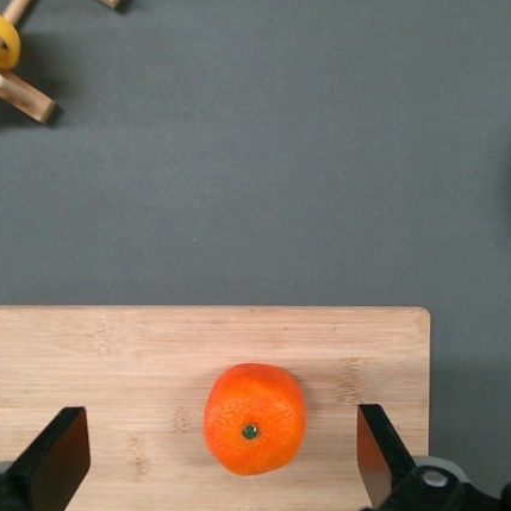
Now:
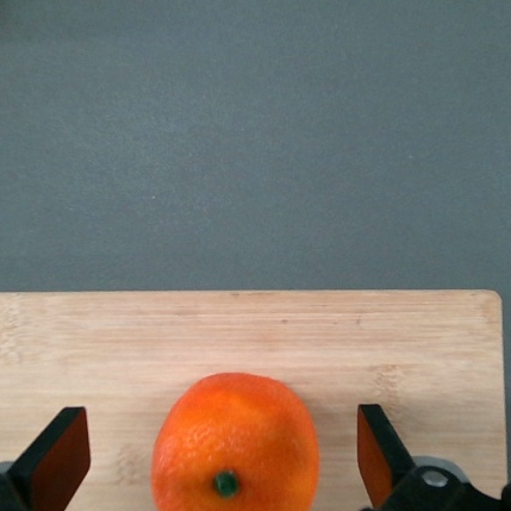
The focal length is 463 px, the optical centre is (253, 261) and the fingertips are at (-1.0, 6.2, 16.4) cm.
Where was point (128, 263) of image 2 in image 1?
[177, 285]
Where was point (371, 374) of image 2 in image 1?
[341, 363]
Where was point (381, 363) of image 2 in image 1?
[348, 357]
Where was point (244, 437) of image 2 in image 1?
[261, 405]
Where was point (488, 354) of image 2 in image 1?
[420, 351]
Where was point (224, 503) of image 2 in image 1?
[249, 443]
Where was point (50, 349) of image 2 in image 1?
[128, 346]
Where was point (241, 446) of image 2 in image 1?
[259, 410]
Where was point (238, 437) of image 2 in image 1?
[257, 405]
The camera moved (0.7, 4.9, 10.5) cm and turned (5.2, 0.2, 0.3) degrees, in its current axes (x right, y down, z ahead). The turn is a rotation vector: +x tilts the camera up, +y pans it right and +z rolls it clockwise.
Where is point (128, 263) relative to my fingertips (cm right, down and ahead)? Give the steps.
In image 1: (177, 285)
Lens distortion: small
Without the rotation = (177, 285) rotated by (-5.2, -0.2, -0.3) degrees = (175, 328)
Disparity in y = 328 - 263 = 65 px
Pixels from centre = 328 - 261 = 67 px
Depth = (focal length · move down - pixels from centre · move ahead) / disparity = (463 · 4.9 - 67 · 10.5) / 65 = (2268.7 - 703.5) / 65 = 1565.2 / 65 = 24.1 cm
Right of the camera = (x - centre x) · depth / focal length = (128 - 253) · 24.1 / 463 = -6.5 cm
Down from the camera = (y - centre y) · depth / focal length = (263 - 261) · 24.1 / 463 = 0.1 cm
From the fingertips = (right, down, depth) - fingertips = (-6.5, 0.1, 24.1) - (-1.0, 6.2, 16.4) = (-5.5, -6.1, 7.7) cm
Between the fingers? no
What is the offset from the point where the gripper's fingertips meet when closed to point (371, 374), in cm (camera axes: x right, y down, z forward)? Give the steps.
In image 1: (341, 363)
Lens distortion: small
Without the rotation = (341, 363) rotated by (-5.2, -0.2, -0.3) degrees = (342, 408)
Disparity in y = 408 - 374 = 34 px
Pixels from centre = 408 - 261 = 147 px
Depth = (focal length · move down - pixels from centre · move ahead) / disparity = (463 · 4.9 - 147 · 10.5) / 34 = (2268.7 - 1543.5) / 34 = 725.2 / 34 = 21.3 cm
Right of the camera = (x - centre x) · depth / focal length = (371 - 253) · 21.3 / 463 = 5.4 cm
Down from the camera = (y - centre y) · depth / focal length = (374 - 261) · 21.3 / 463 = 5.2 cm
From the fingertips = (right, down, depth) - fingertips = (5.4, 5.2, 21.3) - (-1.0, 6.2, 16.4) = (6.4, -1.0, 4.9) cm
Between the fingers? no
